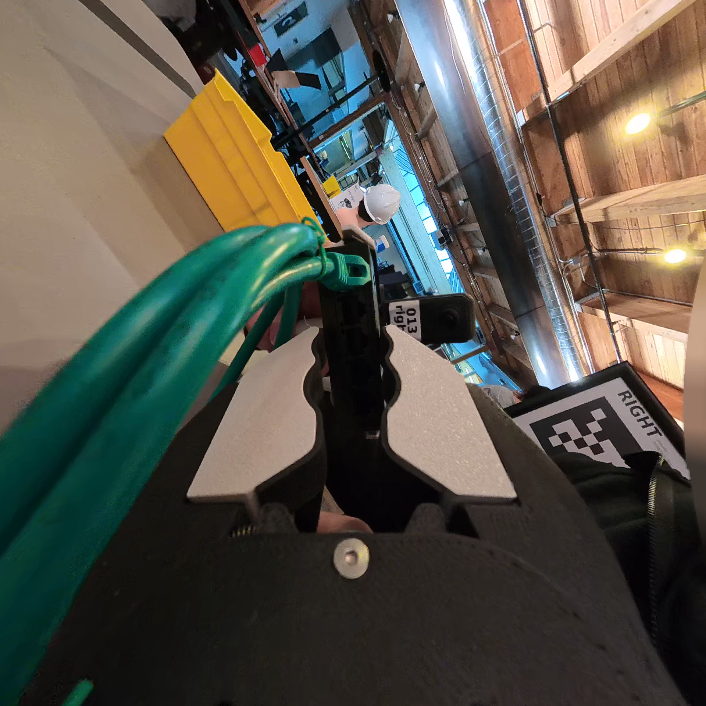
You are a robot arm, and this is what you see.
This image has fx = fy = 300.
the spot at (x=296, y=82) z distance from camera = 120.1 in
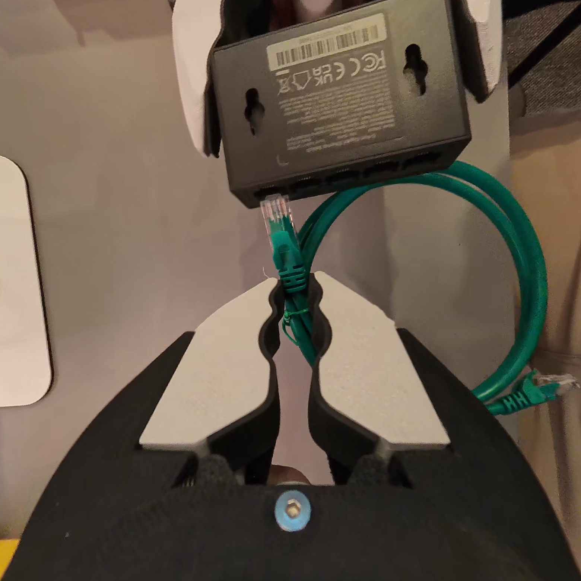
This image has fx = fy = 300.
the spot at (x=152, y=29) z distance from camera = 10.4 in
